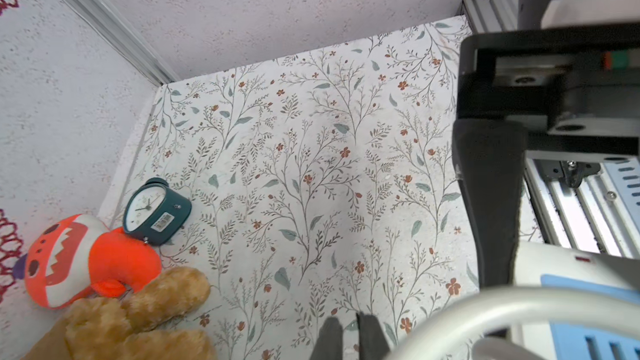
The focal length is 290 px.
Sweeping your eyes across from the left edge, would the alarm clock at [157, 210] be seen before or after the midpoint? before
Suppose the arm on whichever side of the frame is closer handles the brown plush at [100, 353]. Is that the right-side arm? no
